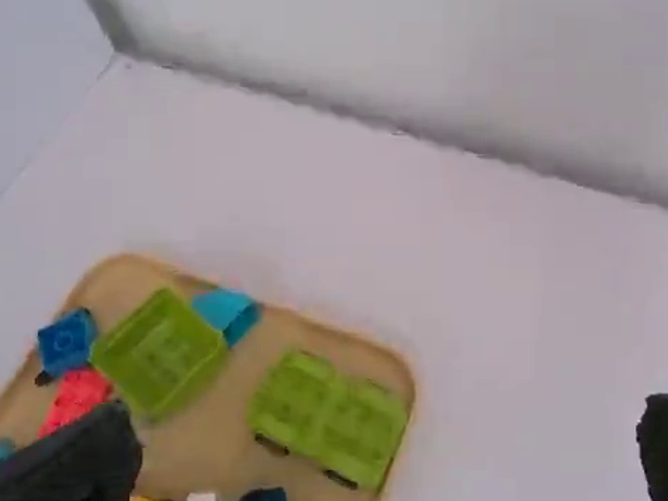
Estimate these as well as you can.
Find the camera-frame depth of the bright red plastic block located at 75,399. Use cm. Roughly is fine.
approx. 39 cm
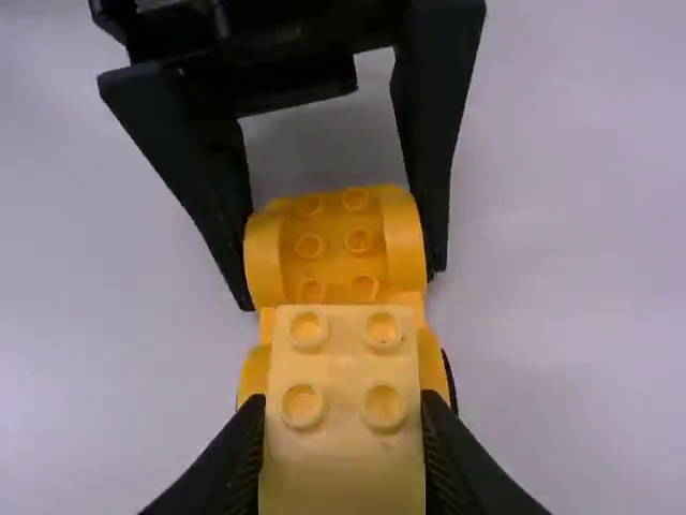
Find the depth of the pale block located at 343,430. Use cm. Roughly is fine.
approx. 8 cm
